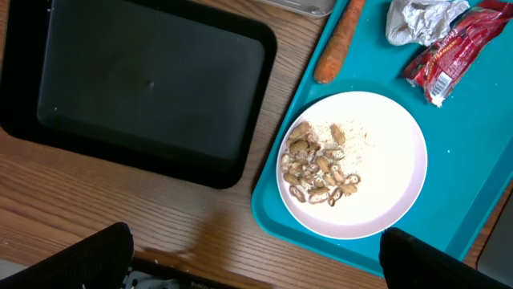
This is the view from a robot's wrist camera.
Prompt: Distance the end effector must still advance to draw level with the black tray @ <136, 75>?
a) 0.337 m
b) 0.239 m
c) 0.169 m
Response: b

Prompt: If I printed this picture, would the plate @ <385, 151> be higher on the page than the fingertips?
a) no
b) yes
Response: b

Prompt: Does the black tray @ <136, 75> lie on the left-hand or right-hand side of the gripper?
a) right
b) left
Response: b

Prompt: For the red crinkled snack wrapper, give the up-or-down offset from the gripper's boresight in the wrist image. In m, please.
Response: up 0.019 m

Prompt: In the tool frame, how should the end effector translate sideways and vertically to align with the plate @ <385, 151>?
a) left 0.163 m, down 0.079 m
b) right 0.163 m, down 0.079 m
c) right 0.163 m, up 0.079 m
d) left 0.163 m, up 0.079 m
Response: b

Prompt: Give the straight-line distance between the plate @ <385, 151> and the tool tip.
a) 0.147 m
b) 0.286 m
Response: b

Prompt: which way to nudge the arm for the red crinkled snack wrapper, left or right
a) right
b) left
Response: a

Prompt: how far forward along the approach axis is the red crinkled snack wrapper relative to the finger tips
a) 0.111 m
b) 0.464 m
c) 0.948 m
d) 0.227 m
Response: d

